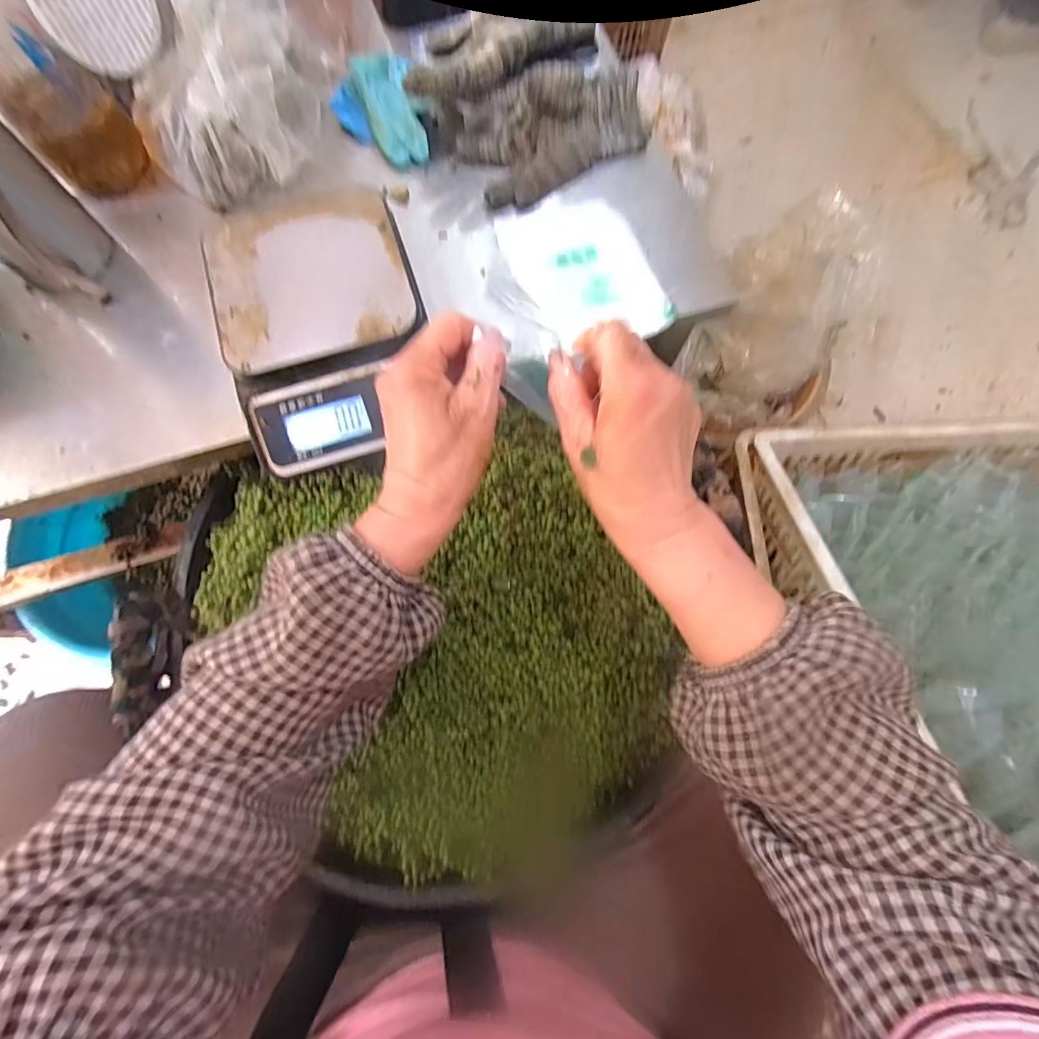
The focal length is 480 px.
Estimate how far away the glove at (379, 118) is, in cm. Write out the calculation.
Endpoints: (394, 53), (394, 167)
True span ≈ 10.8 cm
Span in pixels = 167 - 53 = 114 px
Depth = focal length * true span / span in pixels = 480 * 10.8 / 114 = 45.5 cm
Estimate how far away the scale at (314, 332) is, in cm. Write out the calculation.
Endpoints: (280, 200), (355, 460)
True span ≈ 21.4 cm
Span in pixels = sqrt((355 - 280)^2 + (460 - 200)^2) = 271 px
Depth = focal length * true span / span in pixels = 480 * 21.4 / 271 = 37.9 cm
